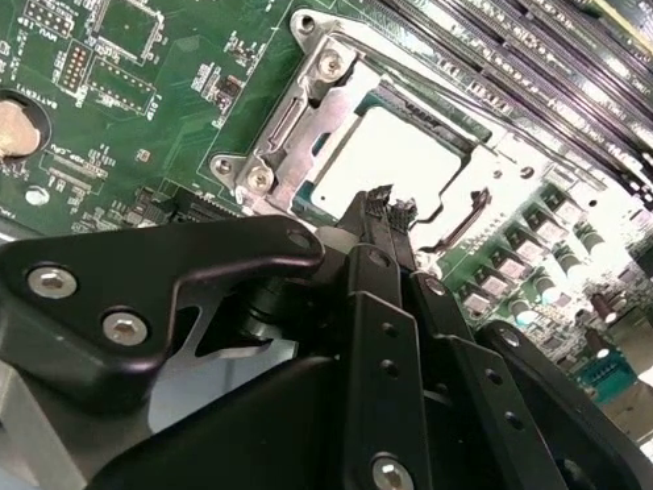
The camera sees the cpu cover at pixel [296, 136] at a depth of 173 mm.
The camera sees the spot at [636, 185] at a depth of 184 mm.
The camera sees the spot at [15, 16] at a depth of 156 mm.
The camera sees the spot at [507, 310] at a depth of 227 mm.
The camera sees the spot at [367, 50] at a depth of 161 mm.
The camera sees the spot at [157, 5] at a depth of 155 mm.
